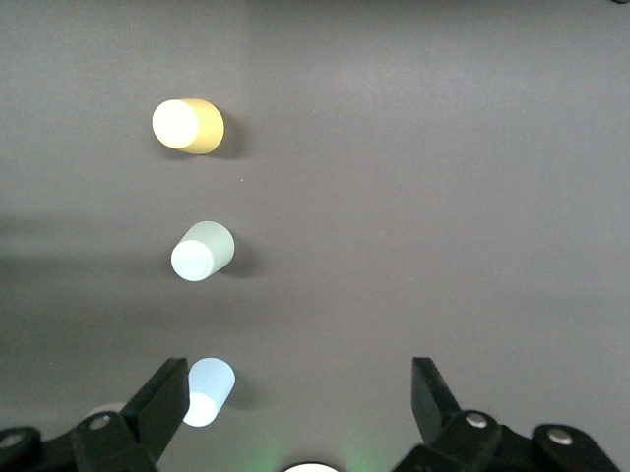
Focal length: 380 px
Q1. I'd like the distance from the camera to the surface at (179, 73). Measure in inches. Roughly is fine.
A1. The distance from the camera to the surface at (179, 73) is 20 inches.

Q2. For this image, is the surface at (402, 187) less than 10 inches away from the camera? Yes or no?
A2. No.

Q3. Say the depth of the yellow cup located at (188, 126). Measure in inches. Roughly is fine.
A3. The yellow cup located at (188, 126) lies at roughly 18 inches from the camera.

